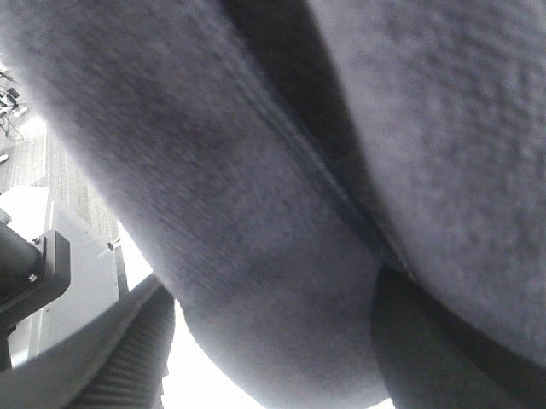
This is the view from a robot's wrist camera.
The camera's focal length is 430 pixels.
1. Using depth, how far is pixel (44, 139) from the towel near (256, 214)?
Estimated: 343.3 cm.
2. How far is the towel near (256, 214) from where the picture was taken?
The depth is 10.4 cm.
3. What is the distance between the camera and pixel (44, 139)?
309.8 cm or so.
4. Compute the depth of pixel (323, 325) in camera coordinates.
It's about 12.1 cm away.
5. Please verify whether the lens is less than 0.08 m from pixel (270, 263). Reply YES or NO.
NO
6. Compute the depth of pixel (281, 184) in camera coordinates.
Roughly 10.1 cm from the viewpoint.
